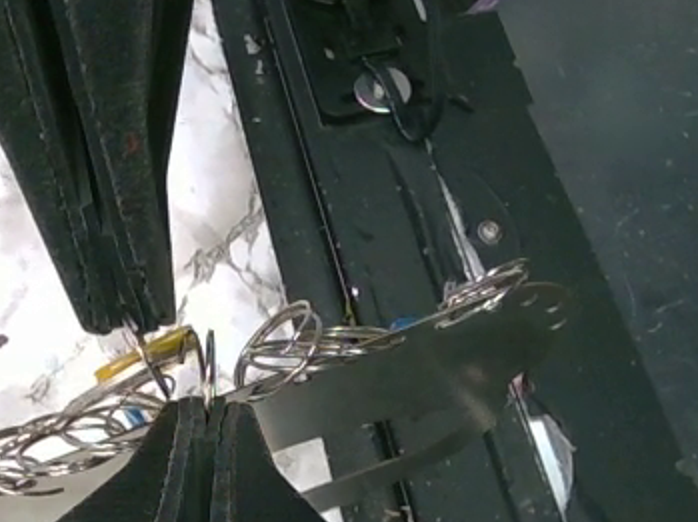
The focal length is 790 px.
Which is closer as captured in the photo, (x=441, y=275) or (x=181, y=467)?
(x=181, y=467)

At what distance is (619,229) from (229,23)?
0.24 meters

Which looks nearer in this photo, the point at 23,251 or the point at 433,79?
the point at 23,251

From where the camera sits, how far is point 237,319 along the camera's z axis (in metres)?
0.37

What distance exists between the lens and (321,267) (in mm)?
395

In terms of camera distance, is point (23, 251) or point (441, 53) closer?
point (23, 251)

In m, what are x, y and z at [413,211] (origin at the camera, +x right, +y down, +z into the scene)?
(0.031, -0.025, 0.411)

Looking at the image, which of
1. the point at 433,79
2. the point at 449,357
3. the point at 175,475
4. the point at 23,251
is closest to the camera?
the point at 175,475

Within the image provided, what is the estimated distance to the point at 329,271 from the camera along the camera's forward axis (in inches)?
15.51

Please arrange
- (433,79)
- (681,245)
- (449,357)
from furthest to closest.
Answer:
(433,79)
(681,245)
(449,357)

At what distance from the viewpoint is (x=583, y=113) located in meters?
0.45

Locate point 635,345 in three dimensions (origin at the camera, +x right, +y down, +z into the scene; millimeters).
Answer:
(134, 40, 387)

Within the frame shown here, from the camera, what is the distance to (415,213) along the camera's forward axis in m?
0.41

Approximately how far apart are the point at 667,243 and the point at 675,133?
2.68 inches

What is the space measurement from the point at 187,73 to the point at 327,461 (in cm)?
22.8

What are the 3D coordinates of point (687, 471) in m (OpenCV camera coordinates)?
(0.149, 0.094, 0.362)

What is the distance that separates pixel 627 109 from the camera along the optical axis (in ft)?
1.48

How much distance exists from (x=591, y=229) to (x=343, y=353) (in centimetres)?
28.5

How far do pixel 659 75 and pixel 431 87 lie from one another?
0.13 m

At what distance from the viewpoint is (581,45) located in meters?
0.47

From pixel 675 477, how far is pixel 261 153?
0.25 m

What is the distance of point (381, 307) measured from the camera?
1.267 feet

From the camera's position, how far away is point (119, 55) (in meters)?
0.11
